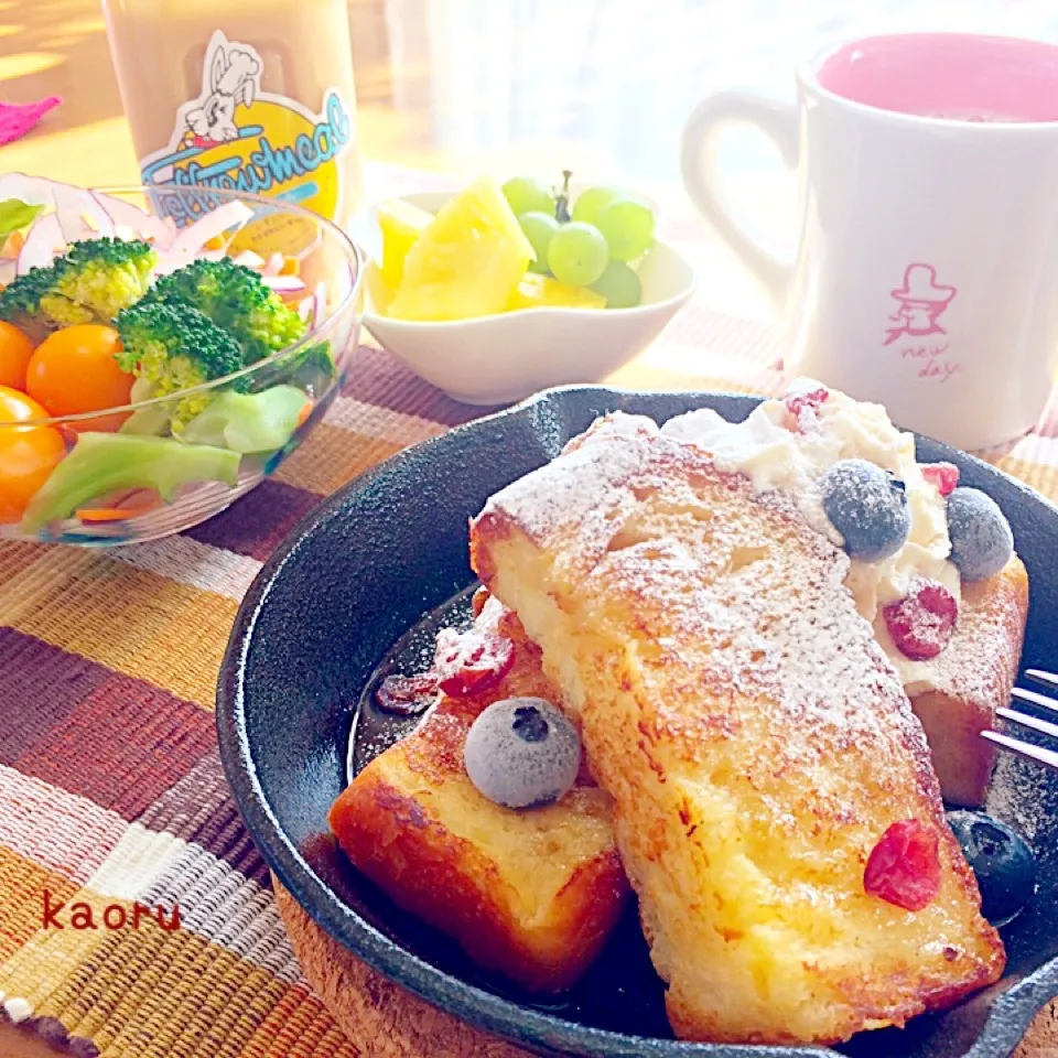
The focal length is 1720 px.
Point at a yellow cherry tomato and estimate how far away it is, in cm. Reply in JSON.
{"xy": [79, 375], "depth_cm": 40.9}
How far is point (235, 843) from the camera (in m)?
0.348
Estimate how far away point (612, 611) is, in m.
0.326
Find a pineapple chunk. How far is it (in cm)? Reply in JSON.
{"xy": [464, 259], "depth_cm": 46.3}
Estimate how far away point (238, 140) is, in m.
0.474
